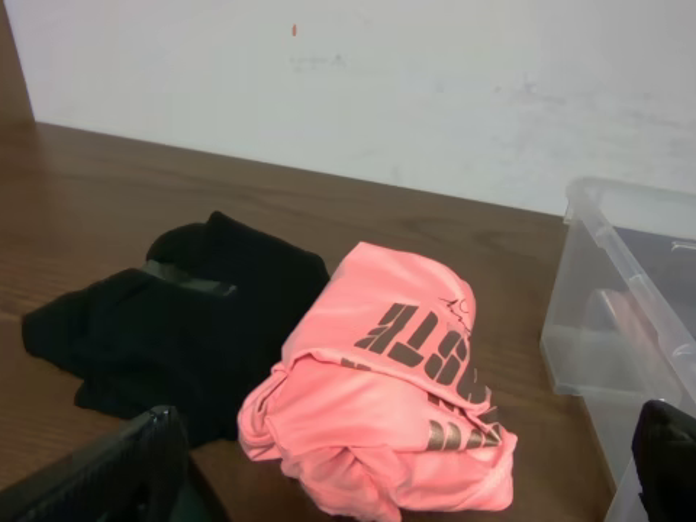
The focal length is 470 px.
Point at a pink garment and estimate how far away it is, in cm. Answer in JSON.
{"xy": [390, 384], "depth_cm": 26.0}
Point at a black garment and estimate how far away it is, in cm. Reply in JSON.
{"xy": [171, 326], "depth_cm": 26.9}
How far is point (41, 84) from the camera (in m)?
0.586
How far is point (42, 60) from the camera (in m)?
0.570
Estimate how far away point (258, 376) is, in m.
0.273
